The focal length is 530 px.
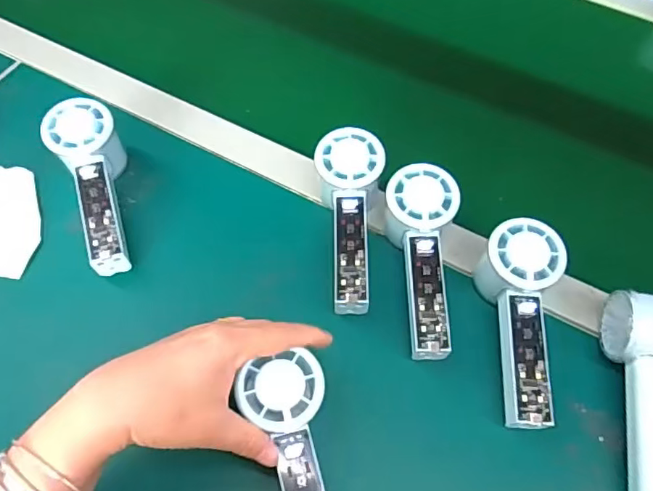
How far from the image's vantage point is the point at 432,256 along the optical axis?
41.9 cm

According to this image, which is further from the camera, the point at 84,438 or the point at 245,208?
the point at 245,208

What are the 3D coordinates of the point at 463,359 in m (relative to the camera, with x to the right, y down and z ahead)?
(0.109, 0.091, 0.422)

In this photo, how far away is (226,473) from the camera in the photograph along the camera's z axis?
36.2 centimetres

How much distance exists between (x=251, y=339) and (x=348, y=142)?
0.199 metres

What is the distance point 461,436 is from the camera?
397 mm

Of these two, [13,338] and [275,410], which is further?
[13,338]

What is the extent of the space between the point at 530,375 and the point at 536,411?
0.025m

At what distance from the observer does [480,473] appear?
1.282ft

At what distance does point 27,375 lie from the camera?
1.392 ft

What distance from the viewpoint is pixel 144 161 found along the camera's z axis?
0.508 meters

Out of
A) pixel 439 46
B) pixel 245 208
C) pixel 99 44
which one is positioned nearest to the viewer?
pixel 245 208

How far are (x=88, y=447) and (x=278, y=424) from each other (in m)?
0.111

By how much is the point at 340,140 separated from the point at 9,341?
1.031 feet

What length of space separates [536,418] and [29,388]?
1.260ft

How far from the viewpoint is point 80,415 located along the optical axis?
0.941ft

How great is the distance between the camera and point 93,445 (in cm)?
28.5

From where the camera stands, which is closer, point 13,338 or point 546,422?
point 546,422

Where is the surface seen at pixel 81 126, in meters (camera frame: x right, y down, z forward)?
(-0.207, -0.100, 0.450)

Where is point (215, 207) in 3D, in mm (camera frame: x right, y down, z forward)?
(-100, -34, 479)

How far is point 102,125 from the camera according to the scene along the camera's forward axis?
1.499 feet

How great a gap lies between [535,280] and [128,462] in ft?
1.038

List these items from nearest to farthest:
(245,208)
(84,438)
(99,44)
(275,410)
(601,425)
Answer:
(84,438), (275,410), (601,425), (245,208), (99,44)
